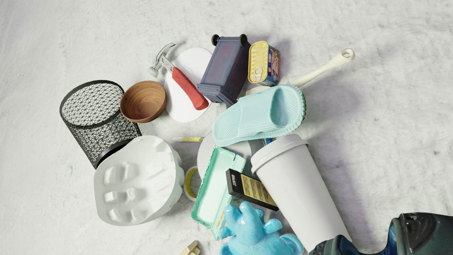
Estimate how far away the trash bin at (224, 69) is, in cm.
80.7
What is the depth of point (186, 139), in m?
0.919
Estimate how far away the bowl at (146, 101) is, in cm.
100.9
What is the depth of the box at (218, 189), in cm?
74.2
